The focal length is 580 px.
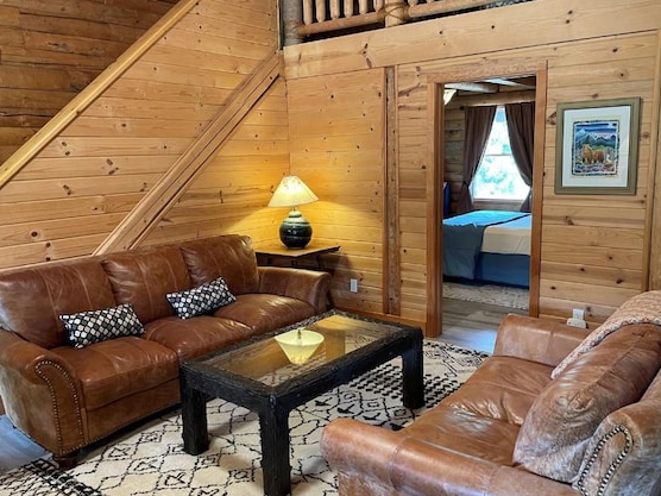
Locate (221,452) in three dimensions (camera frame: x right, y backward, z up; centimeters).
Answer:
(-55, -296, -104)

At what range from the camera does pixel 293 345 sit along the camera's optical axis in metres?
3.19

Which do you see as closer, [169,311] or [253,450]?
[253,450]

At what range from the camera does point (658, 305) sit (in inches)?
87.7

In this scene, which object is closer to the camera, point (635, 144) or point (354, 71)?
point (635, 144)

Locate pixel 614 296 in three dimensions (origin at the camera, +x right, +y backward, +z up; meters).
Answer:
(1.87, -3.75, -0.32)

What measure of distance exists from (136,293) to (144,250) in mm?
366

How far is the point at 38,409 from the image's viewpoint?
2.86 metres

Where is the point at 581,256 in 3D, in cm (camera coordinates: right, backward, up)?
(170, -386, -6)

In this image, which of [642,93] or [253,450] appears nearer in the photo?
[253,450]

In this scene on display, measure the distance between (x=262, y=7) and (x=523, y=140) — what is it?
457 centimetres

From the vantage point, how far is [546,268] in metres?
4.02

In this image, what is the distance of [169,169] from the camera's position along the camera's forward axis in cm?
441

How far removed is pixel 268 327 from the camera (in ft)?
12.5

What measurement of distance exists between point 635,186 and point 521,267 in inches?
101

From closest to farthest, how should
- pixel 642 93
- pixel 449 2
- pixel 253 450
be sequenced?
pixel 253 450 < pixel 642 93 < pixel 449 2

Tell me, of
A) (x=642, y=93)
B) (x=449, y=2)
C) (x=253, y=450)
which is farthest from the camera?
(x=449, y=2)

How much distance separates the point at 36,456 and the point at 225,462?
1.02m

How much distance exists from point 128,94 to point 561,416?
362 cm

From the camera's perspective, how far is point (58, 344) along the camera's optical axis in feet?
10.9

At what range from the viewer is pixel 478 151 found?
852 cm

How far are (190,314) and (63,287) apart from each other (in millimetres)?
802

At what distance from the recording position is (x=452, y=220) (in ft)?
22.7
